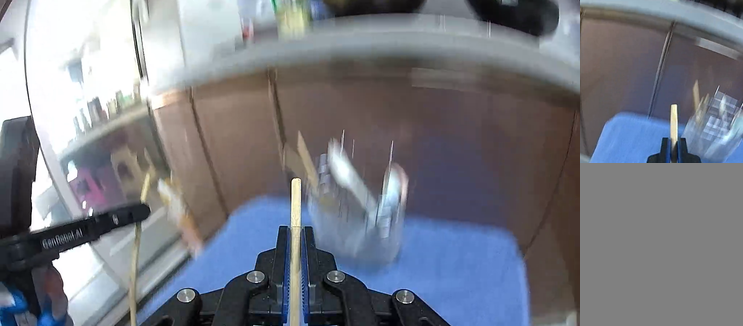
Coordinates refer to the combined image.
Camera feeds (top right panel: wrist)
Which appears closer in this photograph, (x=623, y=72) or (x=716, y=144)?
(x=716, y=144)

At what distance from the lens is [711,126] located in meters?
0.318

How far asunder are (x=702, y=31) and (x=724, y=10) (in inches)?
13.10

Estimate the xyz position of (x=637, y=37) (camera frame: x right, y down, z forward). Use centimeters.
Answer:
(-6.1, -11.0, 36.6)

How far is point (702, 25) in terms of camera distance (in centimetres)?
32.6

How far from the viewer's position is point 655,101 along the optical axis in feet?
1.439

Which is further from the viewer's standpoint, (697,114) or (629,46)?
(629,46)

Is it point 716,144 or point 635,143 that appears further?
point 635,143

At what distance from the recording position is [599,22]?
359 mm

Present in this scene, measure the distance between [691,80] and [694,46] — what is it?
0.088 m

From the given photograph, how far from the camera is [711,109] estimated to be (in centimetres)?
33.4

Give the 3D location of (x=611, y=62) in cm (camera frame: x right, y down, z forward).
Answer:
(-13.8, -5.4, 40.4)

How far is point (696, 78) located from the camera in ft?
1.284

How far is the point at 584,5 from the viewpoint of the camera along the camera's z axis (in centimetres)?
33.7

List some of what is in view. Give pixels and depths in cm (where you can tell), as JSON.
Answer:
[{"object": "blue towel", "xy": [626, 145], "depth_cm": 34.9}, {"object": "clear wire utensil holder", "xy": [717, 131]}, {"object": "wooden chopstick", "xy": [673, 120]}, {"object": "grey counter", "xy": [651, 6], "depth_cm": 32.2}]

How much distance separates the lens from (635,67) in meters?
0.401

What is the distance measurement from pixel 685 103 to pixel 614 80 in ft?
0.701

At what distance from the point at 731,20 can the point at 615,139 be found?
1.322ft
